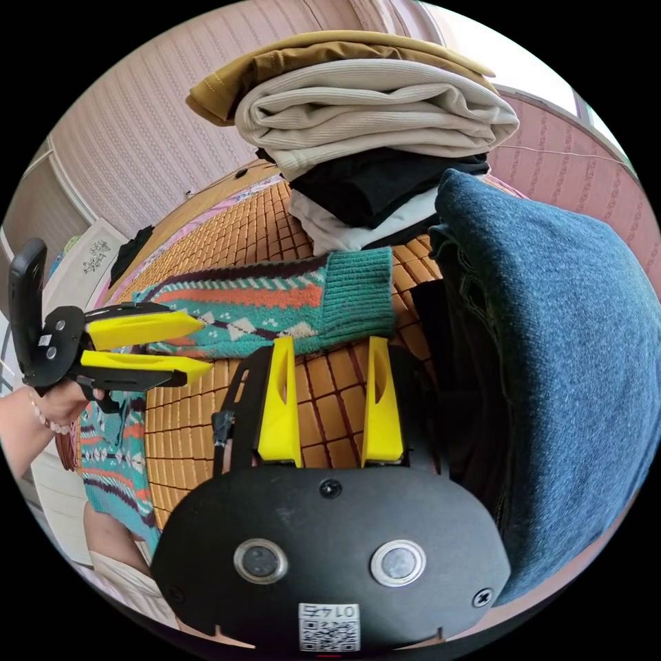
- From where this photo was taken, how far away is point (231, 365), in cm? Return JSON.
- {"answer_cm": 27.6}
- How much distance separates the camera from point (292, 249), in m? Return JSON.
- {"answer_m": 0.376}
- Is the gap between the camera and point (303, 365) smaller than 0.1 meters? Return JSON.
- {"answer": false}
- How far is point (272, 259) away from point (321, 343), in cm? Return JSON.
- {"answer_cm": 23.9}
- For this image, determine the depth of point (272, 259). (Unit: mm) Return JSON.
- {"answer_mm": 374}
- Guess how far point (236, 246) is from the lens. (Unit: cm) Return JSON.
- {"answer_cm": 45.7}
